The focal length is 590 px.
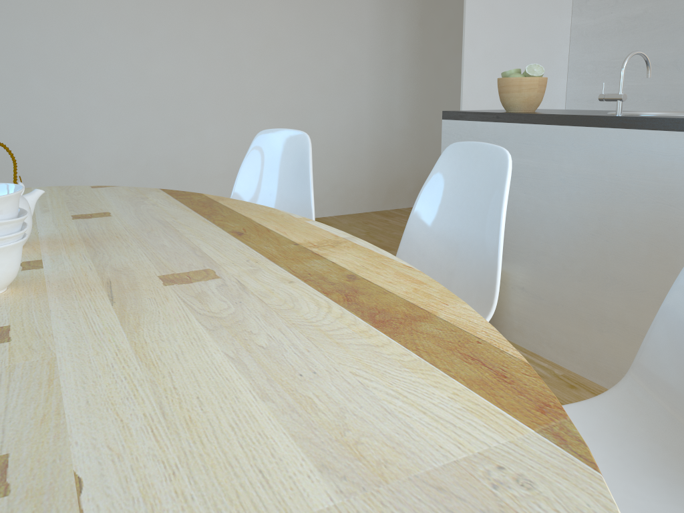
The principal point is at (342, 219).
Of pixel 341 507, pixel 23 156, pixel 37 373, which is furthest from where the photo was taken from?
pixel 23 156

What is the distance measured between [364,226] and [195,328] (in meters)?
3.96

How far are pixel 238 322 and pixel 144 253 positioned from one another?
431 mm

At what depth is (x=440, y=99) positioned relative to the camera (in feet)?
17.9

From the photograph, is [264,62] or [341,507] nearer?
[341,507]

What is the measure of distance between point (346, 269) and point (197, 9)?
380cm

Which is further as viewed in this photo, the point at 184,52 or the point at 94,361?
the point at 184,52

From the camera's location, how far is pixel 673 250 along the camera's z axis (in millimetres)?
1821

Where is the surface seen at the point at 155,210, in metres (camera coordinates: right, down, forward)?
(-0.49, -0.02, 1.57)

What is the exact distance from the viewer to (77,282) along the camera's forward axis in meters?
0.95

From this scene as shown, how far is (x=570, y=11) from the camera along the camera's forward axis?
4194 mm

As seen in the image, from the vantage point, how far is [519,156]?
2.35m

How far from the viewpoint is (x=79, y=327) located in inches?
30.3

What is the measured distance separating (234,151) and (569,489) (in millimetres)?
4348

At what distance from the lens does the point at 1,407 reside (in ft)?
1.88

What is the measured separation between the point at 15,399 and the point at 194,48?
408 centimetres

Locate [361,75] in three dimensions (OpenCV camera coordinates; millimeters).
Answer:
(167, -1224, 5022)

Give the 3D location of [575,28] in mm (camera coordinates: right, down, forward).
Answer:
(1656, -1353, 4193)

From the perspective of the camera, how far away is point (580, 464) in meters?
0.48

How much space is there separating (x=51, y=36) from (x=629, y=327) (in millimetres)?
3787

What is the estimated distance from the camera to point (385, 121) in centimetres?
522

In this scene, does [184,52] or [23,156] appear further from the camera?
[184,52]

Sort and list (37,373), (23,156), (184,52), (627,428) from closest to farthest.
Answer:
(37,373) < (627,428) < (23,156) < (184,52)
